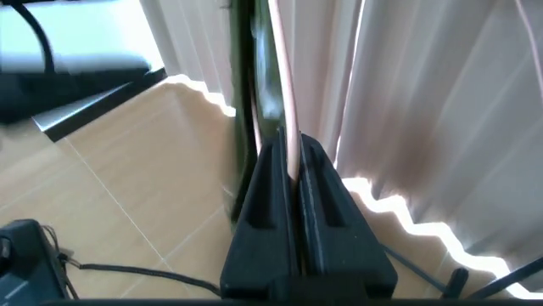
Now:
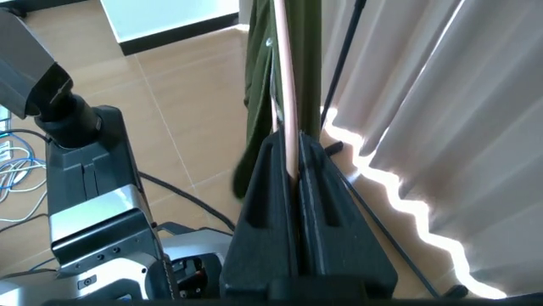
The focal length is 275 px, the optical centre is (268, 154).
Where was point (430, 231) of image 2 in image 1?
[414, 222]
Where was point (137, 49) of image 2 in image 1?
[65, 132]
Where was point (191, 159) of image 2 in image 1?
[154, 230]
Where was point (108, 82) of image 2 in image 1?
[41, 175]
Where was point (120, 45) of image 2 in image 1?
[45, 133]
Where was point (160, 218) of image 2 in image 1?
out of view
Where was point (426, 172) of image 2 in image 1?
[389, 167]
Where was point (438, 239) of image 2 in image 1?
[424, 227]
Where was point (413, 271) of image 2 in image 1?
[413, 269]
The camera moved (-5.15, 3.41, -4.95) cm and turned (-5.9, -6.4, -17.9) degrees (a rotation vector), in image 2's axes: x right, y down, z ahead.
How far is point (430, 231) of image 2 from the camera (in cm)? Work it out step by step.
In image 1: (414, 222)
Lens distortion: small
Without the rotation = (414, 222) rotated by (5.9, 6.4, 17.9) degrees = (425, 244)
Shift in y = 244 − 231 = 13 px
Pixels from centre = 244 − 154 = 90 px
Depth = (focal length × move down − pixels from centre × move ahead) / shift = (275 × 3.41 − 90 × (-4.95)) / 13 = (937.75 − (-445.5)) / 13 = 1383.25 / 13 = 106.4 cm
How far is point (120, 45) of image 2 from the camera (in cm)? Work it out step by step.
In image 1: (45, 133)
Lens distortion: small
Without the rotation = (45, 133) rotated by (5.9, 6.4, 17.9) degrees = (107, 47)
Shift in x = 107 − 120 = -13 px
Pixels from centre = 107 − 268 = -161 px
Depth = (focal length × move right − pixels from centre × move ahead) / shift = (275 × (-5.15) − (-161) × (-4.95)) / (-13) = (-1416.25 − 796.95) / (-13) = -2213.2 / (-13) = 170.2 cm
